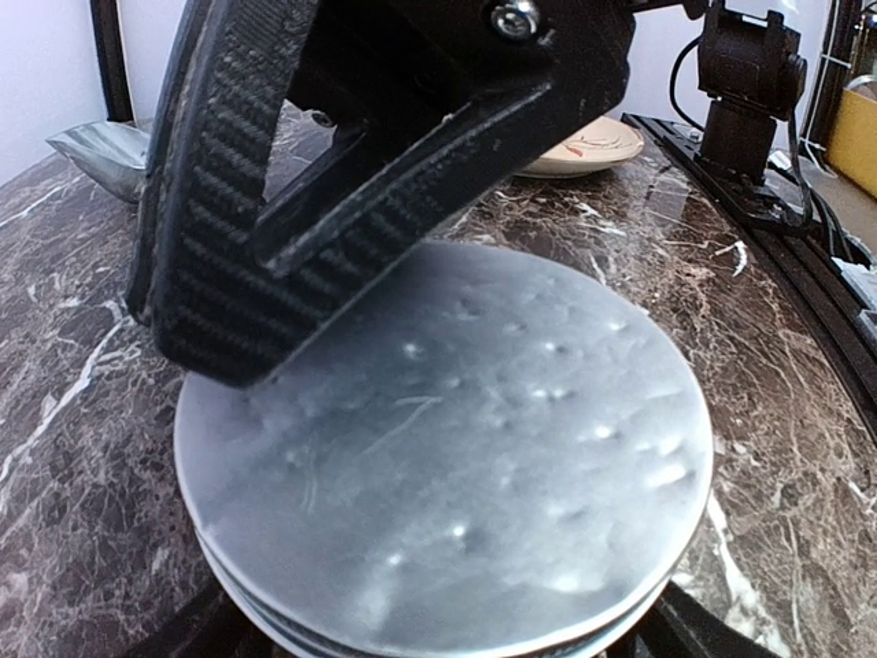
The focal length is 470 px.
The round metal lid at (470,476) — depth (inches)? Its depth is about 2.2 inches.
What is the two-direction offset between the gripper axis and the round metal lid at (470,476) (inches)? Move the gripper 0.1 inches right and 1.9 inches up.
